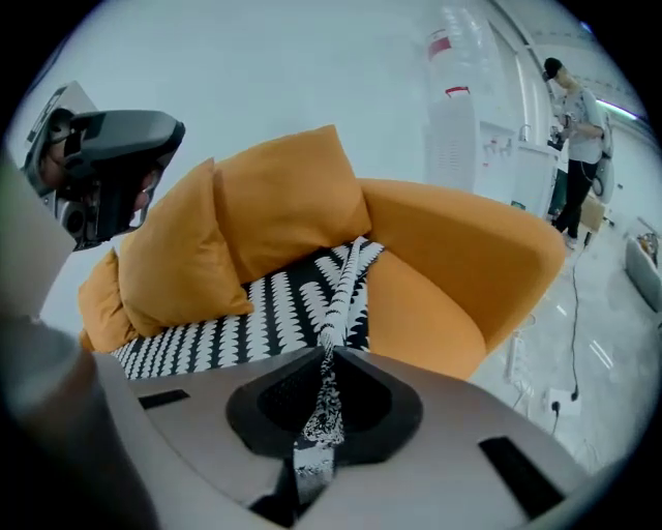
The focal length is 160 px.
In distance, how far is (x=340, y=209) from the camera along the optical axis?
431 millimetres

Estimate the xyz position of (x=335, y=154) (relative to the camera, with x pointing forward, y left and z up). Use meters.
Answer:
(0.403, -0.012, 0.323)

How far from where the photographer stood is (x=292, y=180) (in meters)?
0.378

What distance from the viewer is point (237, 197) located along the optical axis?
1.142ft

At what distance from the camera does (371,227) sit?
1.584 ft

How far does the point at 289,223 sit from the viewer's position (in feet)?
1.326

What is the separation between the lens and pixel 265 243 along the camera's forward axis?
40.7 cm

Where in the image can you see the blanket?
(280, 311)

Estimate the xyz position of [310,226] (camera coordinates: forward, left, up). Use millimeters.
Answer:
(425, 58, 108)

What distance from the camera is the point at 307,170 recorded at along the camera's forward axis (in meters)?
0.385

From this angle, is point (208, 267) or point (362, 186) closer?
point (208, 267)

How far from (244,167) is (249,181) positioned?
0.152ft

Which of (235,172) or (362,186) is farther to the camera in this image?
(362,186)

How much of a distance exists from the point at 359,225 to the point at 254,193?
0.311 m

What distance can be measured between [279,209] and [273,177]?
88 mm

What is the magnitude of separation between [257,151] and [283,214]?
0.658 feet

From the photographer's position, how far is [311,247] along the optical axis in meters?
0.450
